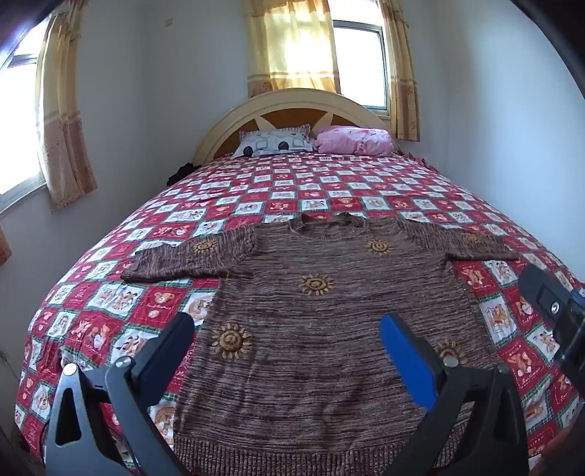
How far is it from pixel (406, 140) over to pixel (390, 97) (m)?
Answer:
~0.42 m
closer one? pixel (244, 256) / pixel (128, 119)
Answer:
Pixel (244, 256)
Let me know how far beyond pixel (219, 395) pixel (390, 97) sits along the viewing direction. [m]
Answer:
~1.28 m
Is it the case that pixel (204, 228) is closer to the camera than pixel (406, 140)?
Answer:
Yes
